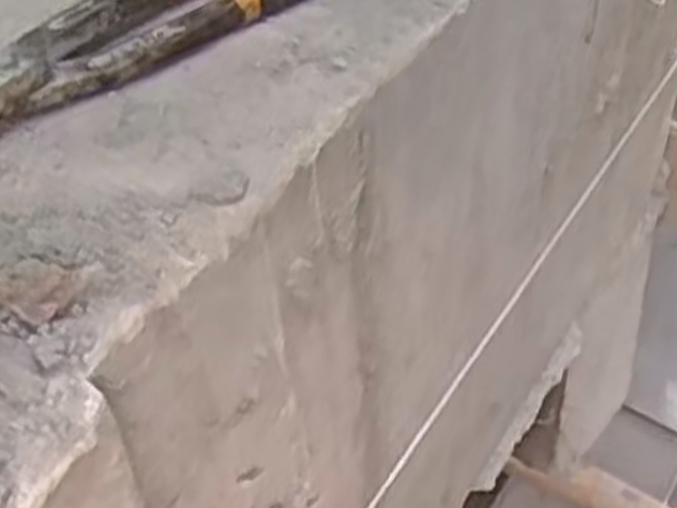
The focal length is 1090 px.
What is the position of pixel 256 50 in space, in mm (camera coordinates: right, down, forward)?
(-27, -68, 364)

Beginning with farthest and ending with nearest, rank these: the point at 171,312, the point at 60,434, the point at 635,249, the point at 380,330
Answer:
the point at 635,249, the point at 380,330, the point at 171,312, the point at 60,434

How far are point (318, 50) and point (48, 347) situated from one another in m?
0.14

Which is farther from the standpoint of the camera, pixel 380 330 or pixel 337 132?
pixel 380 330

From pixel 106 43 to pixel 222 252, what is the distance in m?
0.10

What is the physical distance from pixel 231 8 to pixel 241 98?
0.04 meters

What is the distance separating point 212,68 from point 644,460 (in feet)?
4.88

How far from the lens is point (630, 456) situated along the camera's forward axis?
1.70 m

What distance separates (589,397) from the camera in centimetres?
86.7

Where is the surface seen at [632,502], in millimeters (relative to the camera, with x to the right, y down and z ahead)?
(421, 356, 1563)

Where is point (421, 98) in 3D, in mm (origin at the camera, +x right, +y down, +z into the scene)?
(30, -55, 386)

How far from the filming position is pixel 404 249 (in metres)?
0.42

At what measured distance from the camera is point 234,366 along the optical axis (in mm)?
337

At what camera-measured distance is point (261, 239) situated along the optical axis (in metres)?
0.32

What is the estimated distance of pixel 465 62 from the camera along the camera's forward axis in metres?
0.41

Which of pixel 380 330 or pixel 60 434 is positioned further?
pixel 380 330

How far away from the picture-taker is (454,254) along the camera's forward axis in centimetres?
47.9

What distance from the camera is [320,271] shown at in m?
0.36

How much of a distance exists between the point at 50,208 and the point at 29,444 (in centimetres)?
8.3

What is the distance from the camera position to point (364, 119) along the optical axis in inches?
13.68

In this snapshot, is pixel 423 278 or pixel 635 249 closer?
pixel 423 278

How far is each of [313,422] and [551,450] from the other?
51.9 centimetres

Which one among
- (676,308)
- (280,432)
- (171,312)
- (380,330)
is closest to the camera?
(171,312)
